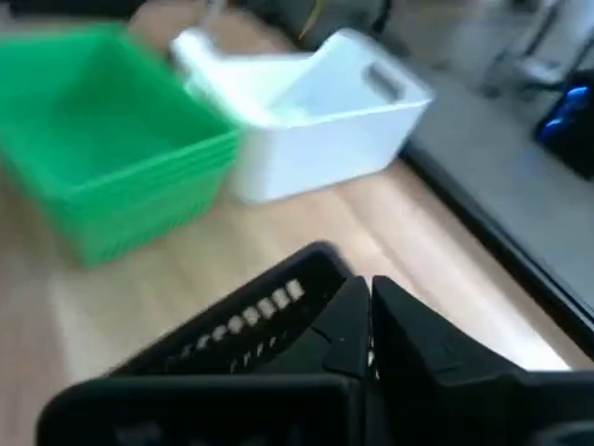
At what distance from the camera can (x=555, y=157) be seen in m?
2.259

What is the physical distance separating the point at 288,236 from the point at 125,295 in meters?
0.120

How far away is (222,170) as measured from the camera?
0.908 feet

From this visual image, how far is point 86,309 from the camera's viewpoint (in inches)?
9.53

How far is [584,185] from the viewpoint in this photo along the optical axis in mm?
2120

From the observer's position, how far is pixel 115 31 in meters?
0.322

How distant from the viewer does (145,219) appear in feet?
0.848

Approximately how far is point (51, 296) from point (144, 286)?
4.9cm

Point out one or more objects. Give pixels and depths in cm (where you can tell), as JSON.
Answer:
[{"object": "green basket", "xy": [93, 138], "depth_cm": 33.5}, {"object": "white basket", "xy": [316, 113]}]

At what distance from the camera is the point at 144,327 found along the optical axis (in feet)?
0.792

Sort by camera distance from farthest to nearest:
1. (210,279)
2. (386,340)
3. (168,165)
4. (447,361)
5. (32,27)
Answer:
(32,27) > (210,279) > (168,165) > (386,340) > (447,361)

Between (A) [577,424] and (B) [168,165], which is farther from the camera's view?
(B) [168,165]

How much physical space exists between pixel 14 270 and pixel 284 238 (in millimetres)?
168

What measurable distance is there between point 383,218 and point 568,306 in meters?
0.168

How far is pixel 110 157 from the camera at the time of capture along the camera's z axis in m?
0.324

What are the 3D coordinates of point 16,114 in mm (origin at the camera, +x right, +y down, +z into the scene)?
(-207, -81, 316)

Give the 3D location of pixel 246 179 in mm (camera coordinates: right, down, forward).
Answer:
(-37, -33, 308)

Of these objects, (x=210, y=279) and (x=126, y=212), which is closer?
(x=126, y=212)
